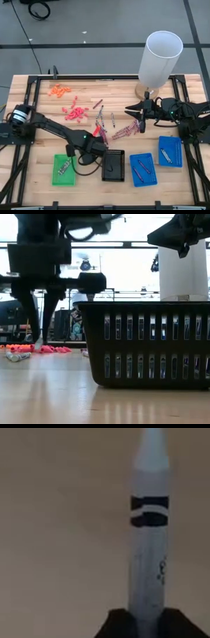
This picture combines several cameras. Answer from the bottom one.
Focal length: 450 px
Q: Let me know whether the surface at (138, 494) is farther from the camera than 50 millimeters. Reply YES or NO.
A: YES.
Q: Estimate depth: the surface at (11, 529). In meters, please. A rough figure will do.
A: Roughly 0.13 meters from the viewpoint.
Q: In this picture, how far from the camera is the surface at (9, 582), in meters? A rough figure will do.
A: 0.14 meters, roughly.
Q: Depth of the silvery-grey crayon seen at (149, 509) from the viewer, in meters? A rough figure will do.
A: I'd estimate 0.10 meters.
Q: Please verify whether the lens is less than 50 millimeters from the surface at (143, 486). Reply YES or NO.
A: NO.
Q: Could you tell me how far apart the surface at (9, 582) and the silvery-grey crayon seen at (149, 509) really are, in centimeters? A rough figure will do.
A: It's about 6 centimeters.
